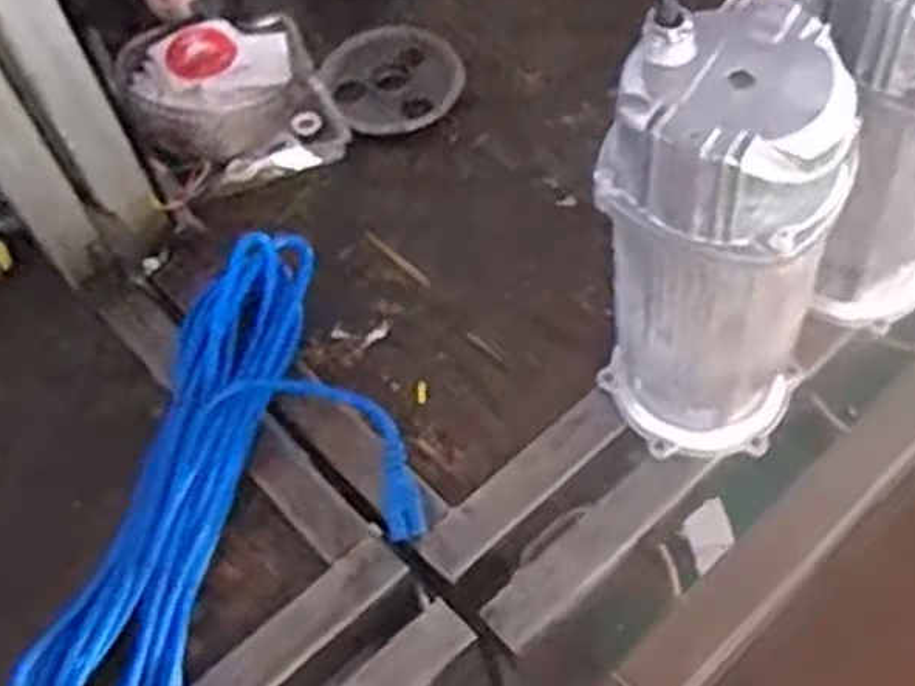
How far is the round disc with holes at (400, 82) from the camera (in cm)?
98.0
